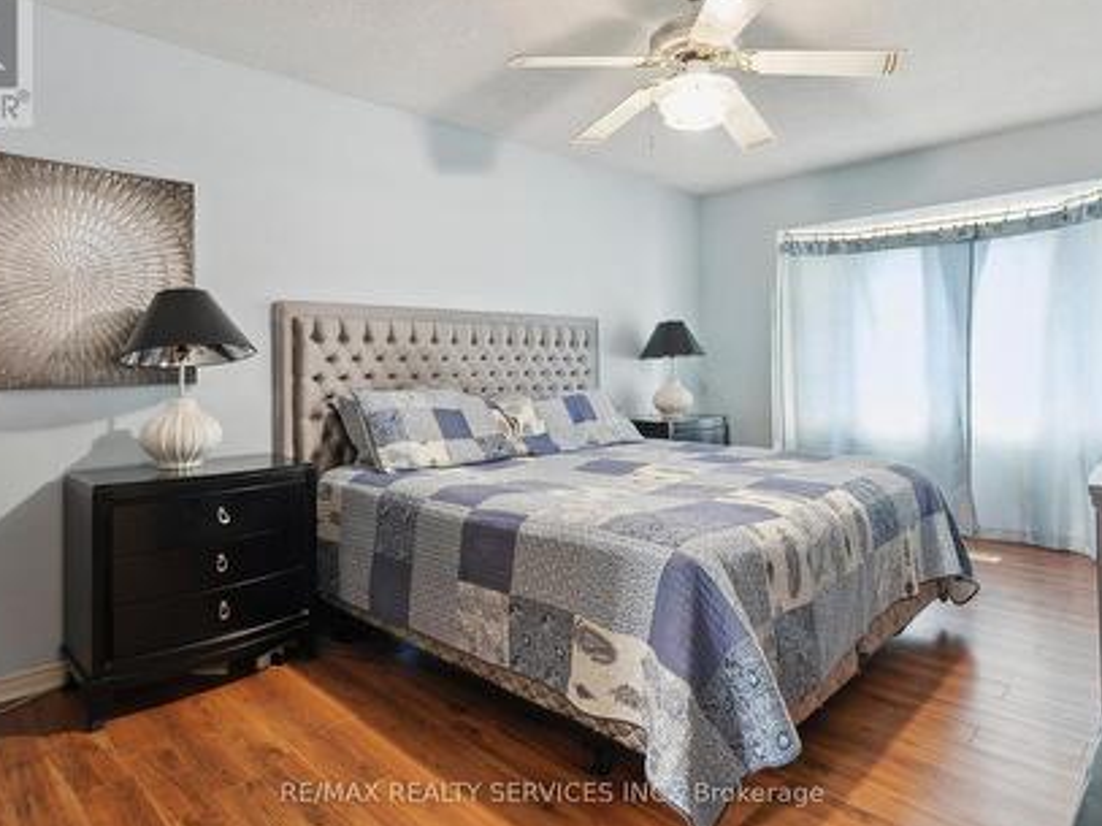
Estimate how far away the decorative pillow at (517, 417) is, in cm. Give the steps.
Edges: (506, 391), (539, 435)
Physical size ≈ 28.0 cm
Apparent size = √((539 − 506)² + (435 − 391)²) = 55 px
Focal length ≈ 680 px
Depth = focal length × physical size / apparent size = 680 × 28.0 / 55 = 346.2 cm
